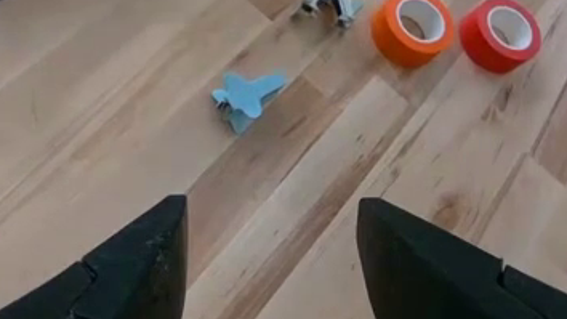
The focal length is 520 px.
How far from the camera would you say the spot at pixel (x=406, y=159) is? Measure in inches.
About 16.3 in
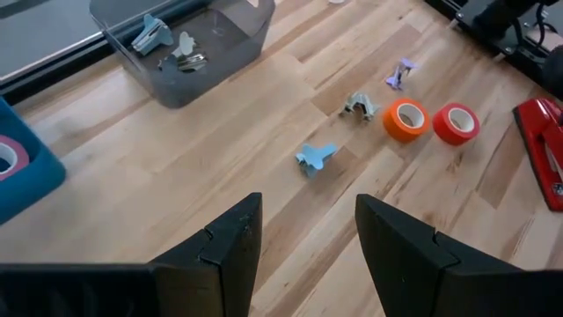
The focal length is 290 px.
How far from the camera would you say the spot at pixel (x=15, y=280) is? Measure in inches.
About 1.3 in
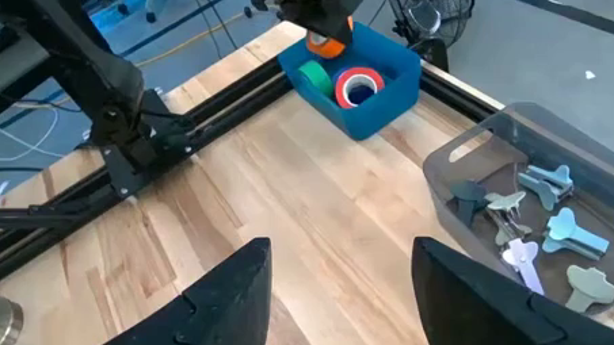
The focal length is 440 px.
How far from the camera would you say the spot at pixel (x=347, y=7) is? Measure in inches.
About 16.8 in
